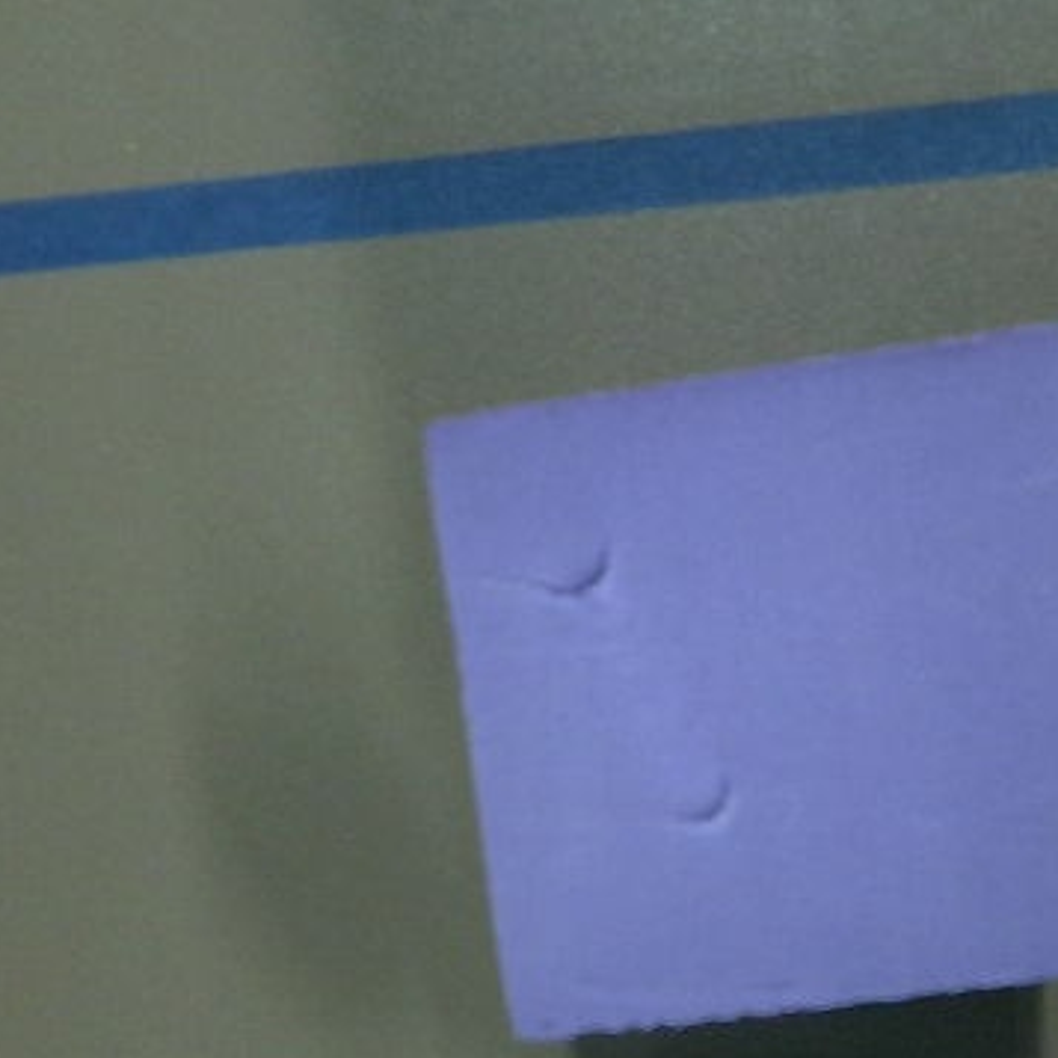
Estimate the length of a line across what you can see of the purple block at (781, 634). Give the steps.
Actual size ≈ 6.0 cm
Edges: (744, 371), (835, 1004)
Size in pixels = sqrt((835 - 744)^2 + (1004 - 371)^2) = 640 px
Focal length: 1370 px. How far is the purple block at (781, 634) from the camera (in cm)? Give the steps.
Distance = focal length * actual size / size in pixels = 1370 * 6.0 / 640 = 12.8 cm
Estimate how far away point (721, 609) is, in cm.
12.8
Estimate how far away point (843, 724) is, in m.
0.128
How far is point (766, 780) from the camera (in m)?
0.128
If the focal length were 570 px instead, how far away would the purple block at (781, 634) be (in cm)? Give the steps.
Distance = focal length * actual size / size in pixels = 570 * 6.0 / 640 = 5.3 cm
